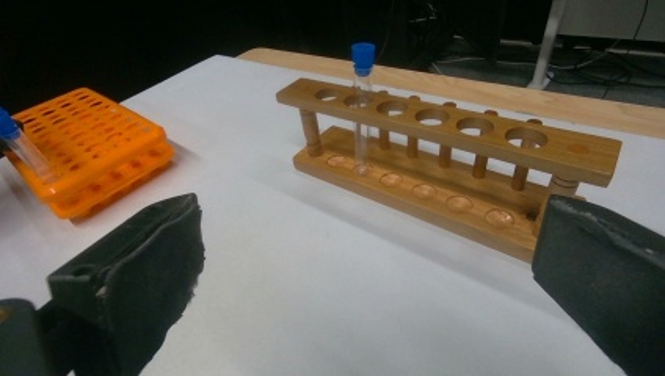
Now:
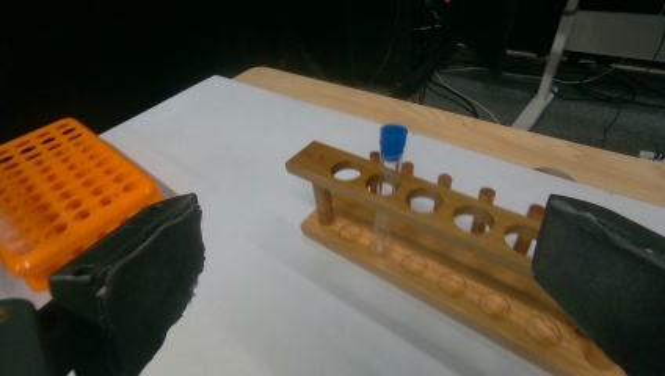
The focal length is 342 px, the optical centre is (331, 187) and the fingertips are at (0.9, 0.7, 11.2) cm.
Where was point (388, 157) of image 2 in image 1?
[359, 70]
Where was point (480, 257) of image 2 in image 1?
[449, 171]
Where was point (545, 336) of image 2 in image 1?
[500, 222]
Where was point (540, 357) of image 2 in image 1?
[495, 237]
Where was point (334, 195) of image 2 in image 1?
[322, 131]
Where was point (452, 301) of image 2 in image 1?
[423, 203]
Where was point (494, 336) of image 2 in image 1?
[458, 227]
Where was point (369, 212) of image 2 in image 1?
[353, 146]
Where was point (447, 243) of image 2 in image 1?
[421, 161]
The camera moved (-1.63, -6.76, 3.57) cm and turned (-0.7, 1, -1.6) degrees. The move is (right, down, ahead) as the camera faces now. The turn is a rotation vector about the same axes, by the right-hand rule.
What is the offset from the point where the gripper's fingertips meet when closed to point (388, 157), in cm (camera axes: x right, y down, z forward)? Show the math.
Same point in image 1: (359, 70)
Lens distortion: small
Corrected for the turn = (359, 70) rotated by (0.7, -1, 1.6) degrees = (356, 66)
Shift in y = 66 - 157 = -91 px
Pixels from centre = 66 - 187 = -121 px
Depth = (focal length * move down - pixels from centre * move ahead) / shift = (342 * (-6.76) - (-121) * 3.57) / (-91) = (-2311.92 - (-431.97)) / (-91) = -1879.95 / (-91) = 20.7 cm
Right of the camera = (x - centre x) * depth / focal length = (388 - 331) * 20.7 / 342 = 3.4 cm
Down from the camera = (y - centre y) * depth / focal length = (157 - 187) * 20.7 / 342 = -1.8 cm
From the fingertips = (right, down, depth) - fingertips = (3.4, -1.8, 20.7) - (0.9, 0.7, 11.2) = (2.5, -2.5, 9.5) cm
Between the fingers? no
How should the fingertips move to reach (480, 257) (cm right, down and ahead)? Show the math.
Same point in image 1: (449, 171)
Lens distortion: small
Corrected for the turn = (449, 171) rotated by (0.7, -1, 1.6) degrees = (443, 170)
Shift in y = 170 - 257 = -87 px
Pixels from centre = 170 - 187 = -17 px
Depth = (focal length * move down - pixels from centre * move ahead) / shift = (342 * (-6.76) - (-17) * 3.57) / (-87) = (-2311.92 - (-60.69)) / (-87) = -2251.23 / (-87) = 25.9 cm
Right of the camera = (x - centre x) * depth / focal length = (480 - 331) * 25.9 / 342 = 11.3 cm
Down from the camera = (y - centre y) * depth / focal length = (257 - 187) * 25.9 / 342 = 5.3 cm
From the fingertips = (right, down, depth) - fingertips = (11.3, 5.3, 25.9) - (0.9, 0.7, 11.2) = (10.4, 4.6, 14.7) cm
Between the fingers? no
